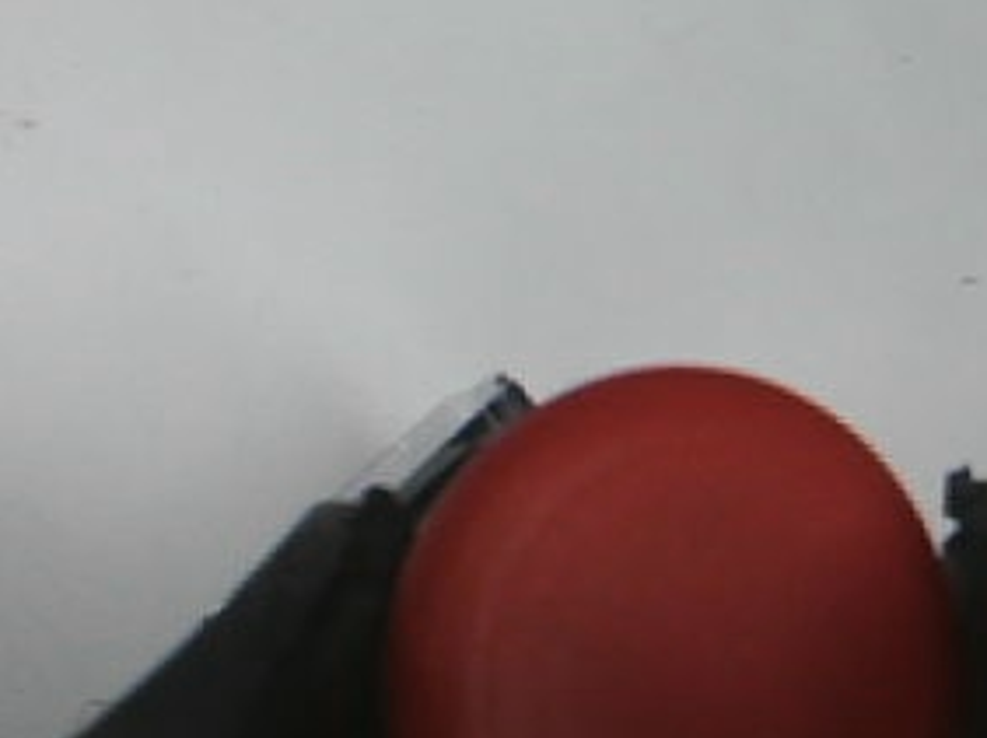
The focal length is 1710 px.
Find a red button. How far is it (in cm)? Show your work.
Position in the image: (673, 645)
Endpoints: (390, 685), (953, 685)
Size in the image = 953 - 390 = 563 px
Physical size ≈ 3.7 cm
Depth = focal length · physical size / size in the image = 1710 · 3.7 / 563 = 11.2 cm
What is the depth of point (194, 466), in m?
0.21
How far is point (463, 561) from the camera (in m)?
0.11
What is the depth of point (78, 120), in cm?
21.8
